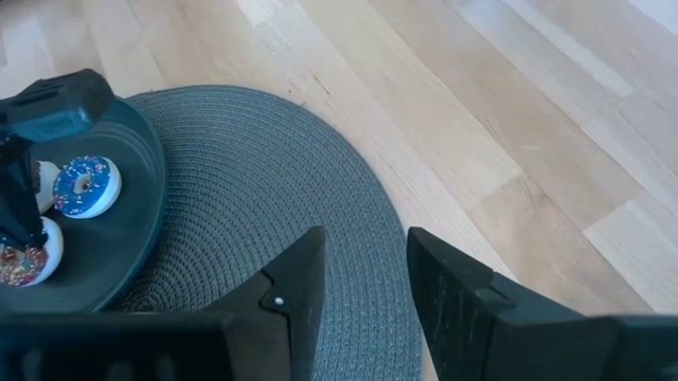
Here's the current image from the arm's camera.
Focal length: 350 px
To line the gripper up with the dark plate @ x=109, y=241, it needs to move 182 mm left.
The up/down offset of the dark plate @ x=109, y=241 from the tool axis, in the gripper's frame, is 70 mm down.
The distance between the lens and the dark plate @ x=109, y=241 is 255 mm.
